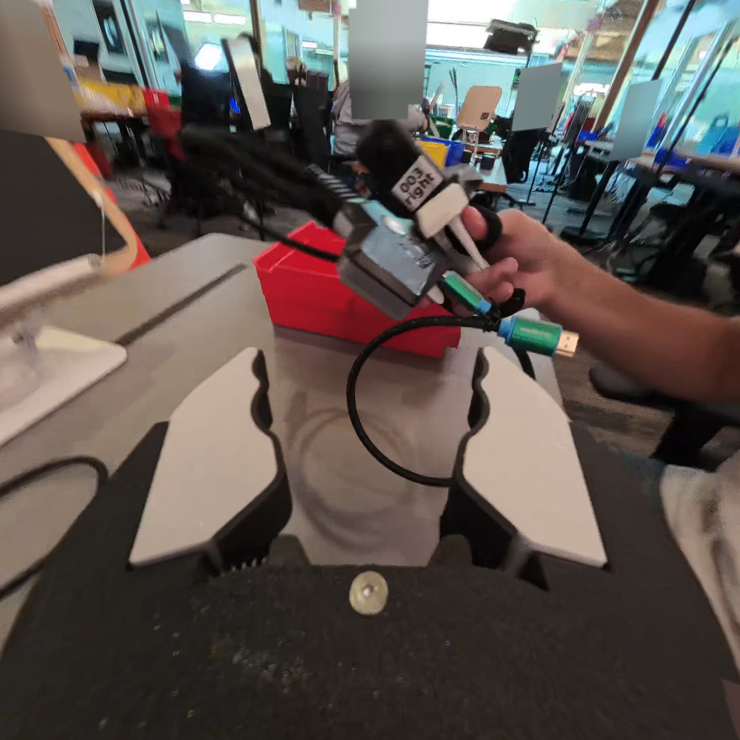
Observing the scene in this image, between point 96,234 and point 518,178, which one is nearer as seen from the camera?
point 96,234

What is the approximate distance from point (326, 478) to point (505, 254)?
25.9cm

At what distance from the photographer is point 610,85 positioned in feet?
14.678

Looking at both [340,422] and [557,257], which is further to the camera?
[340,422]

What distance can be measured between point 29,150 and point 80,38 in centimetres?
495.1

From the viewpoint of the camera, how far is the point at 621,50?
4545 mm

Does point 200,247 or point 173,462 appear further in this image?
point 200,247

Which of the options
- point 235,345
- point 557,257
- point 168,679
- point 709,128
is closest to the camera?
point 168,679

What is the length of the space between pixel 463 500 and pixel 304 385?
349 millimetres

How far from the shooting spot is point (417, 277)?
0.153 meters

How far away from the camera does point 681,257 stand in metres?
2.396

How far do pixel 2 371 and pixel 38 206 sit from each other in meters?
0.201

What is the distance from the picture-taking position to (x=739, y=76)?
243.2 centimetres

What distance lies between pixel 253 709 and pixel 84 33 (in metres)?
7.081

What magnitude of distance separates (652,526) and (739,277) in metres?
2.701

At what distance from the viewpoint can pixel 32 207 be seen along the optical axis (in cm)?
30.3

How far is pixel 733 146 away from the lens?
206.0 centimetres

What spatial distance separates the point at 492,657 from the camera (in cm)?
4.2

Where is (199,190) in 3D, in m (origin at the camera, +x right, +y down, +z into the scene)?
(-1.446, -1.525, 2.742)

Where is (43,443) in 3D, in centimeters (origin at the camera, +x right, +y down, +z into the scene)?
(-31.8, 7.1, 31.7)

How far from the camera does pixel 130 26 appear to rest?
3.901 meters

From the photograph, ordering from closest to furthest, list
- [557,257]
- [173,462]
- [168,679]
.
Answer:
[168,679] < [173,462] < [557,257]

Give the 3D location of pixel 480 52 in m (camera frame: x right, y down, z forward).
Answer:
(1.572, -4.500, 4.518)
